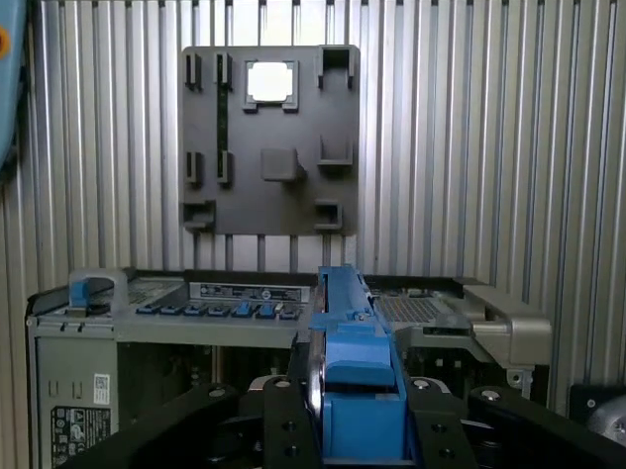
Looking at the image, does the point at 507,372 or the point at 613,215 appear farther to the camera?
the point at 613,215

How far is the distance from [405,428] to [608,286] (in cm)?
48.9

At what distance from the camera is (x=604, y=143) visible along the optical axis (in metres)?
0.445

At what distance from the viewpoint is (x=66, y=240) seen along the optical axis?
1.557ft

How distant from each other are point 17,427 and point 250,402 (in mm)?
577

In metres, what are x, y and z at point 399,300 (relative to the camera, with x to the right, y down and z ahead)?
(0.087, 0.066, 0.391)

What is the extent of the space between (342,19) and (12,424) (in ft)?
2.142

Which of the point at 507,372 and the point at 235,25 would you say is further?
the point at 235,25

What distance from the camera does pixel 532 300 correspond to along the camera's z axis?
459mm

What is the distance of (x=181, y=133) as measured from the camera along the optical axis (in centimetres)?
45.9

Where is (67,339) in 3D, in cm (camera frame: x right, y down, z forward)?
(-19.7, 8.5, 30.8)

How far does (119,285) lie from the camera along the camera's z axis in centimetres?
33.4

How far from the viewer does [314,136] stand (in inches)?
17.67

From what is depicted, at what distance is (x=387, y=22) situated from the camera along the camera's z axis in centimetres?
44.5

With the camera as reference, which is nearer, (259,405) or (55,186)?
(259,405)

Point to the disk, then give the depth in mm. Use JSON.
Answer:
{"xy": [354, 364], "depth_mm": 100}

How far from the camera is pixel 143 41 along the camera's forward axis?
45.6 centimetres

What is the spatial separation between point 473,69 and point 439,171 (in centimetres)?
12.3
